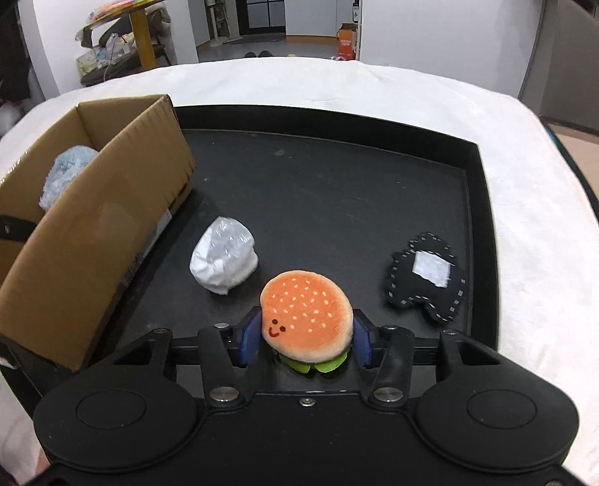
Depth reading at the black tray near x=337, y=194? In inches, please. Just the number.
9.1

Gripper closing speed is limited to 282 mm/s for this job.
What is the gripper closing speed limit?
282 mm/s

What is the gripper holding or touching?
A plush burger toy

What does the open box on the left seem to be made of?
Brown cardboard

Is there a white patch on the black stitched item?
Yes, there is

